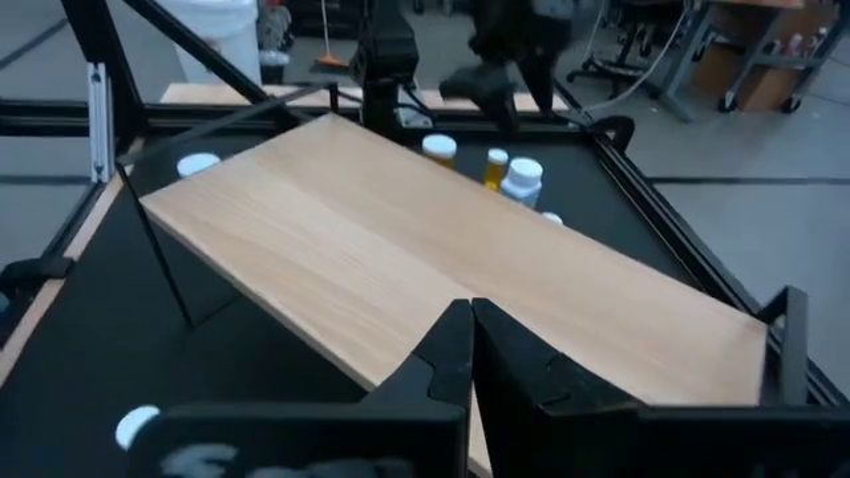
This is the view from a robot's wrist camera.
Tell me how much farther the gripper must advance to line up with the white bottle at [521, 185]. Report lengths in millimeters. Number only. 413
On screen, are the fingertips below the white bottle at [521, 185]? yes
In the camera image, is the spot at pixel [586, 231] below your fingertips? no
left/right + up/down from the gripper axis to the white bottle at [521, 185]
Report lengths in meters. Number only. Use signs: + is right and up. [0.102, -0.063]
